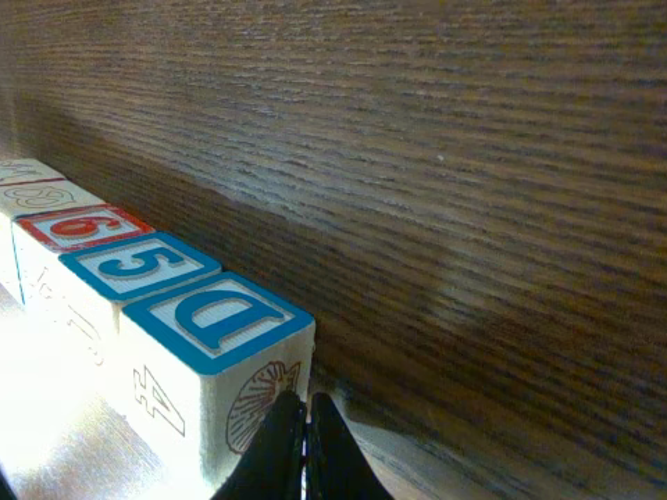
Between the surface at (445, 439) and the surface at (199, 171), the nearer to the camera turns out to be the surface at (445, 439).
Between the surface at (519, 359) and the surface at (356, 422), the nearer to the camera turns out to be the surface at (519, 359).
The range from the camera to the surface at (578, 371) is 67 millimeters.
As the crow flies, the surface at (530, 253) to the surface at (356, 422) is 53 millimeters.
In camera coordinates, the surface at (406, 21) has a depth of 70 millimeters.
